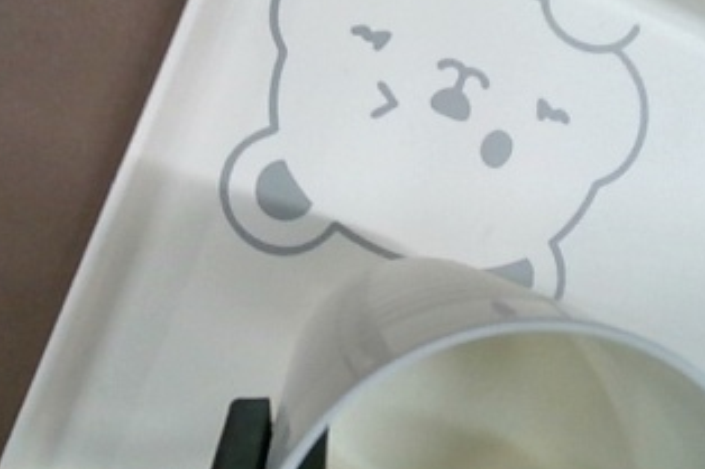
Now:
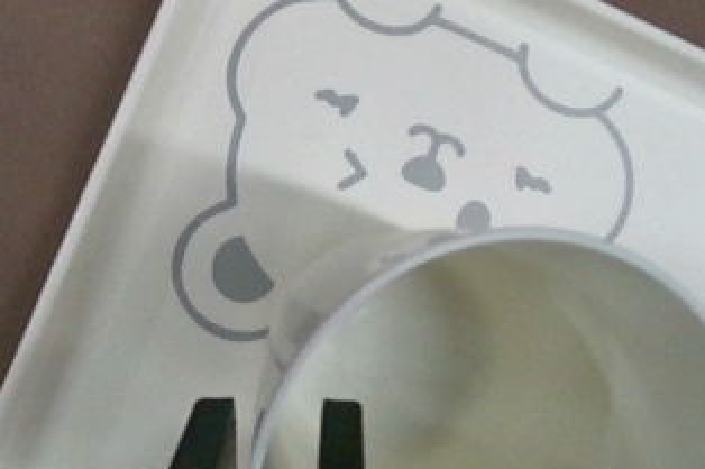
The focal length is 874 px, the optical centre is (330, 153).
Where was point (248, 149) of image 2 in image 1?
[288, 80]
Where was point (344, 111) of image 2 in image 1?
[378, 45]
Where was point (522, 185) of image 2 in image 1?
[542, 116]
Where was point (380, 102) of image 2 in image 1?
[411, 37]
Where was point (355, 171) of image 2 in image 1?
[387, 101]
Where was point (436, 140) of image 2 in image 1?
[463, 73]
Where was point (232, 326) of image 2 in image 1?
[275, 242]
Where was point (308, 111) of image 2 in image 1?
[344, 45]
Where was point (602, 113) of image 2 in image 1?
[620, 49]
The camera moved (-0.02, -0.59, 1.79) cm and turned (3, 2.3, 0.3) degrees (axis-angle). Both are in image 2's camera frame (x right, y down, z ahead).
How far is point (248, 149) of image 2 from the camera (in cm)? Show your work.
Match in image 1: (288, 80)
Lens distortion: small
With the camera's turn undone = (288, 80) rotated by (-3, -2.3, -0.3) degrees = (253, 126)
Parallax in y = 126 - 149 = -23 px
Pixels from centre = 126 - 153 = -27 px
Depth = (focal length × move down - pixels from centre × move ahead) / parallax = (874 × (-0.59) - (-27) × 1.79) / (-23) = (-515.66 - (-48.33)) / (-23) = -467.33 / (-23) = 20.3 cm
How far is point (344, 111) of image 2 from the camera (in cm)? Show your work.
Match in image 1: (378, 45)
Lens distortion: small
With the camera's turn undone = (378, 45) rotated by (-3, -2.3, -0.3) degrees = (342, 91)
Parallax in y = 91 - 111 = -20 px
Pixels from centre = 91 - 153 = -62 px
Depth = (focal length × move down - pixels from centre × move ahead) / parallax = (874 × (-0.59) - (-62) × 1.79) / (-20) = (-515.66 - (-110.98)) / (-20) = -404.68 / (-20) = 20.2 cm
